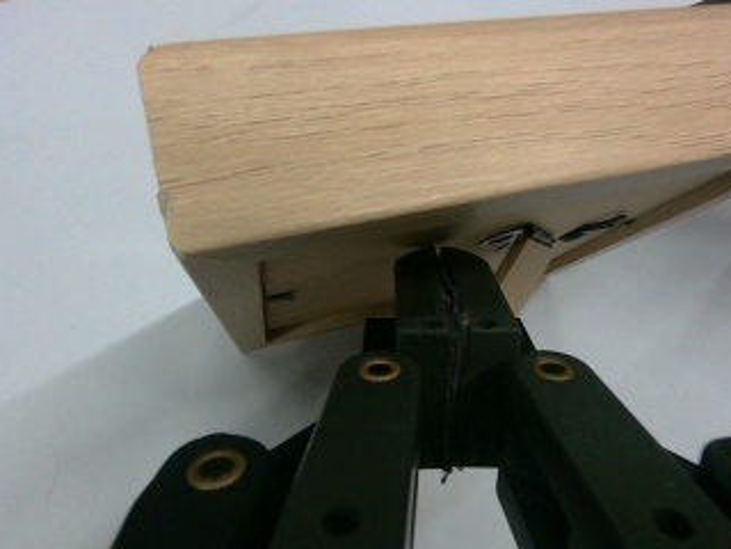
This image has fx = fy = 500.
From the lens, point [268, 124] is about 7 centimeters away.
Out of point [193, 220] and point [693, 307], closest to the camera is point [193, 220].
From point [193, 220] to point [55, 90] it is 23 centimeters.
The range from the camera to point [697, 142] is 10 centimeters.
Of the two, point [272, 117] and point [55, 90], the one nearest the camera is point [272, 117].
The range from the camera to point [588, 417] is 6 centimeters.
